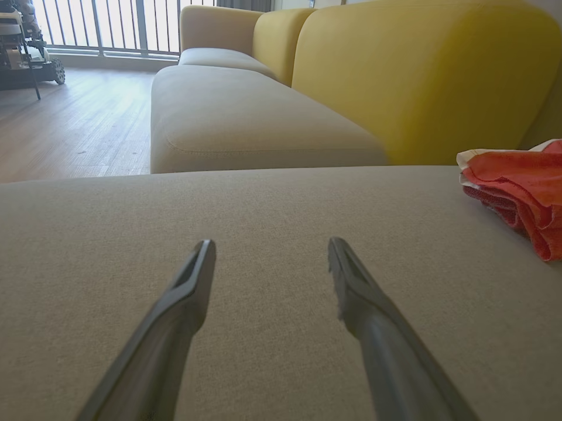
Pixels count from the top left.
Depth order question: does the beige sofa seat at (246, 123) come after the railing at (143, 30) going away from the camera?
no
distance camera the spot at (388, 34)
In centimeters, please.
81.3 centimeters
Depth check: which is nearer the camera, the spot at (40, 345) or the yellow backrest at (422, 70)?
the spot at (40, 345)
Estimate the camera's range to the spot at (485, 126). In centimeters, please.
69.1 centimeters
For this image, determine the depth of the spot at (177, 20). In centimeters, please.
332.1 centimeters
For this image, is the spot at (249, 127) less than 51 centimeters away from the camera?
no
